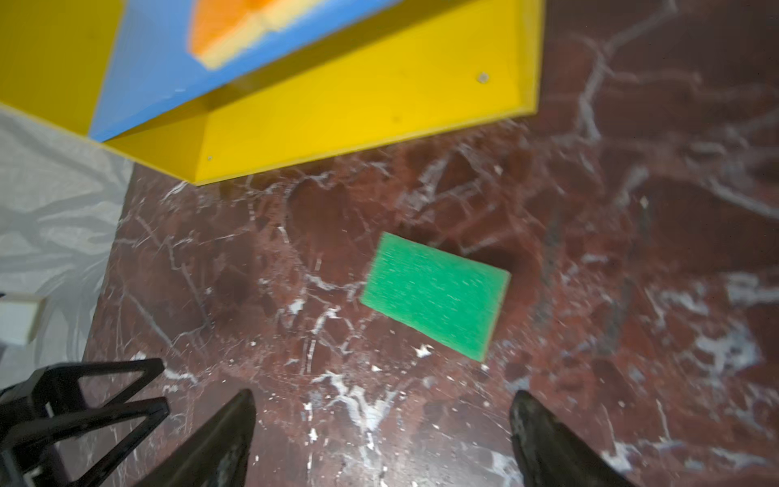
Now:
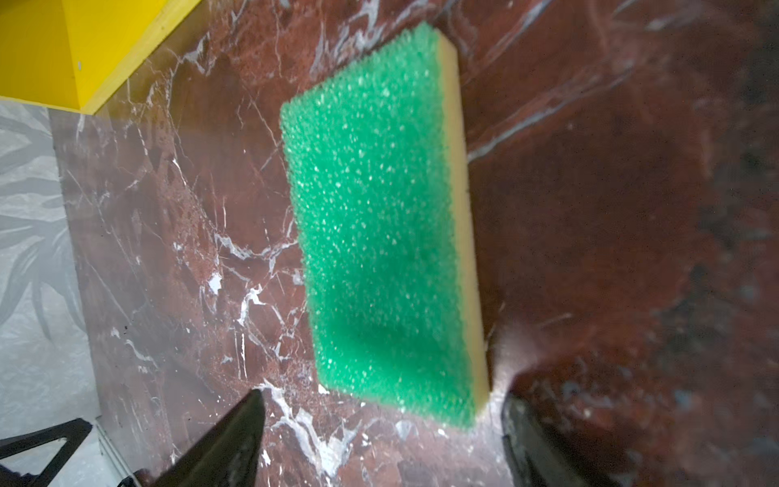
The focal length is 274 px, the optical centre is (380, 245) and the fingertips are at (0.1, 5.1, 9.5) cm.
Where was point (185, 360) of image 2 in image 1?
[239, 369]
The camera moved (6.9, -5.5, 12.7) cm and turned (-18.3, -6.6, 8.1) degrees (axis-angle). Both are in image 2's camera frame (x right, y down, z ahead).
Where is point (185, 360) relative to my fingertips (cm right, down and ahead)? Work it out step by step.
In image 1: (239, 369)
Lens distortion: small
Without the rotation = (239, 369) rotated by (18.3, 6.6, -8.1) degrees = (298, 285)
Shift in x = 298 - 185 = 113 px
Pixels from centre = 298 - 380 = -82 px
Depth = (focal length * move right - pixels from centre * move ahead) / shift = (274 * 6.9 - (-82) * 12.7) / 113 = (1890.6 - (-1041.4)) / 113 = 2932 / 113 = 25.9 cm
Right of the camera ≈ -18.5 cm
Down from the camera ≈ 10.2 cm
From the fingertips = (right, down, depth) - fingertips = (-18.5, 10.2, 25.9) - (0.1, 5.1, 9.5) = (-18.6, 5.1, 16.4) cm
Is that point where the fingertips would close? no
